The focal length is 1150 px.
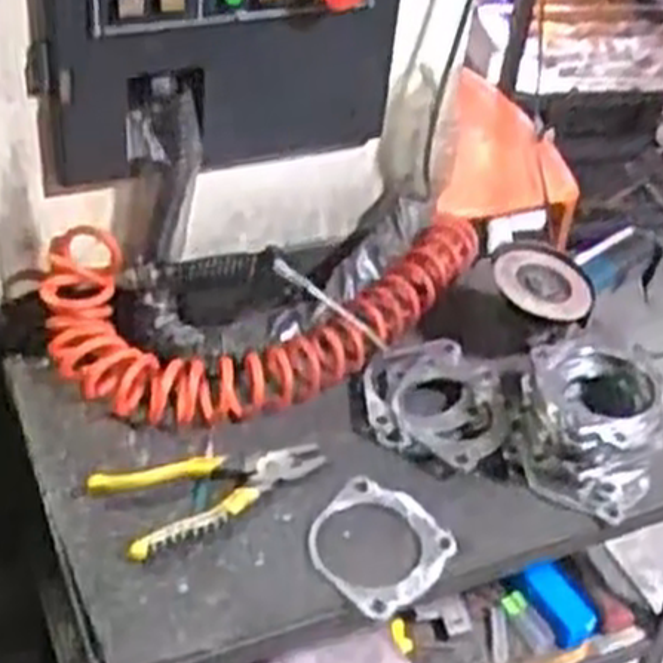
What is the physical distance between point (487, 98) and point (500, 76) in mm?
322

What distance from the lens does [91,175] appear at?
3.329 feet

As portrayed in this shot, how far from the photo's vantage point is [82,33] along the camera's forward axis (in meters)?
0.927

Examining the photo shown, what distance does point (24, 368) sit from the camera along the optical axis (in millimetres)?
1064

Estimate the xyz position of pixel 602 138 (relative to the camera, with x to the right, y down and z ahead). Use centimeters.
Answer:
(55.4, -39.4, 230.6)

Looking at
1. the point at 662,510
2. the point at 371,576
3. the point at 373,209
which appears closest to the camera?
the point at 371,576

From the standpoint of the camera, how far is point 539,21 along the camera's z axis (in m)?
2.113

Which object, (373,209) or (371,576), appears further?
(373,209)

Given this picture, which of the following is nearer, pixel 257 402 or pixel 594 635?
pixel 257 402

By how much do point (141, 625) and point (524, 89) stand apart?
1.437 meters

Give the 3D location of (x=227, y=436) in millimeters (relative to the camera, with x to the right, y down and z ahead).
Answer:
(-94, 96, 1055)

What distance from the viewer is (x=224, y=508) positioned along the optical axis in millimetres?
965

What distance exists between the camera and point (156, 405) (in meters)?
1.031

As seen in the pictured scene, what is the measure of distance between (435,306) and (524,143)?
864 millimetres

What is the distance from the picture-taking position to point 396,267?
3.787 feet

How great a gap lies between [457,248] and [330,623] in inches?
18.61

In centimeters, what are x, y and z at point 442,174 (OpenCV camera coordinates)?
(11.2, -15.8, 114.1)

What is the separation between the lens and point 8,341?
3.508 ft

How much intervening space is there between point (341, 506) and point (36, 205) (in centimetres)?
37.8

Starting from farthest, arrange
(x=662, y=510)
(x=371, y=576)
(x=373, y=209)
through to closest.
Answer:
(x=373, y=209) → (x=662, y=510) → (x=371, y=576)

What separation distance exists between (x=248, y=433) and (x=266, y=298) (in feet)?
0.422

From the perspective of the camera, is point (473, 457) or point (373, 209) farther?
point (373, 209)

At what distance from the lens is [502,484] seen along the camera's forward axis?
3.352ft
